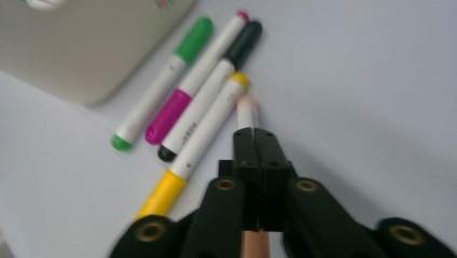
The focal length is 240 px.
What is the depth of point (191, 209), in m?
0.165
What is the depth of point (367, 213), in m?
0.142
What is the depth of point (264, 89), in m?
0.185
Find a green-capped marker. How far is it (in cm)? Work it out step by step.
Location: (198, 34)
Edge pixels: (117, 148), (209, 20)
Size in the image = √((209 − 117)² + (148 − 20)²) = 158 px
Physical size ≈ 13.4 cm
Distance from the camera = focal length × physical size / size in the image = 240 × 13.4 / 158 = 20.4 cm
